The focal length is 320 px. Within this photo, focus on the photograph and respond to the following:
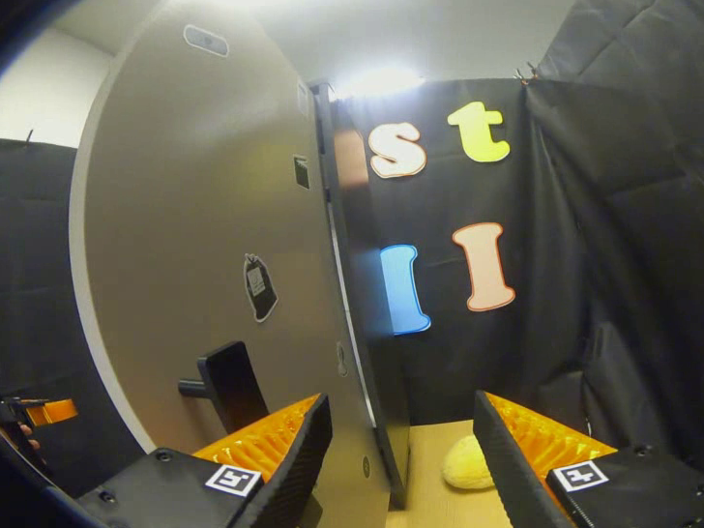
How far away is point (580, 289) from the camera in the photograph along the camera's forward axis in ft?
2.62

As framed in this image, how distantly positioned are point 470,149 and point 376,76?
1.764 feet

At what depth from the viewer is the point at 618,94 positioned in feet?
1.29

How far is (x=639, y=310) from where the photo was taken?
0.53 meters

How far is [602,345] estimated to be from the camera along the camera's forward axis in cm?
71.8

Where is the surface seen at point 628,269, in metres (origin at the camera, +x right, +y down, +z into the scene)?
(0.708, 0.012, 0.561)

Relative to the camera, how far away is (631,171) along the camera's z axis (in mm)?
448

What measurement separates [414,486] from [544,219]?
39.13 inches

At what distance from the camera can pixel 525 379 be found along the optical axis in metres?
0.91

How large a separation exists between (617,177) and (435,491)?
946mm

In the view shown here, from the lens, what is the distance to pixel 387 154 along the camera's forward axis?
98.4 centimetres

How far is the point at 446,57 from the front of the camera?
3.365ft

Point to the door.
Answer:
[204,232]

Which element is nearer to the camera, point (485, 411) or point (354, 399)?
point (485, 411)

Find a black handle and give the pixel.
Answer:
(227,387)

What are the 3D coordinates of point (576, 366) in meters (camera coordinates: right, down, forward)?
(0.753, 0.401, 0.792)

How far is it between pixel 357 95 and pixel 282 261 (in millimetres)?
1049

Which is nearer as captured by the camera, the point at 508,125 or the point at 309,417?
the point at 309,417

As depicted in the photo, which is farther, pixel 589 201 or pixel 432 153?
pixel 432 153
